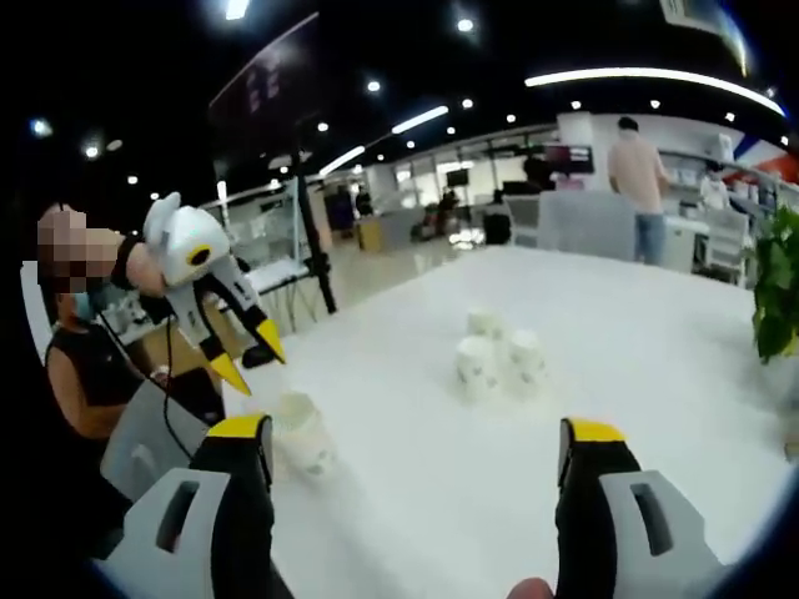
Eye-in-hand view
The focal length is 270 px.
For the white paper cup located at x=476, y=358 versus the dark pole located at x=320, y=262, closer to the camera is the white paper cup.
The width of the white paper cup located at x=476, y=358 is 5.4 cm.
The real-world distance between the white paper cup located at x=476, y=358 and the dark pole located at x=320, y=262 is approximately 66.0 cm.
